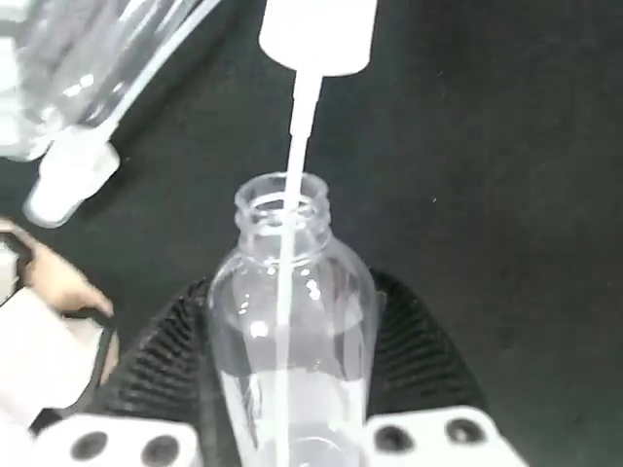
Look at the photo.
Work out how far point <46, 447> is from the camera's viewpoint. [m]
0.073 meters
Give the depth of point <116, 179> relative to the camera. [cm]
18.7 centimeters
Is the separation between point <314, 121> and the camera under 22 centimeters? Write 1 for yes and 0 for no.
1
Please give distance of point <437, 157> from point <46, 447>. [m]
0.150 meters
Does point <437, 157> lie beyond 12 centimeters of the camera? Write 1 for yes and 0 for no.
1
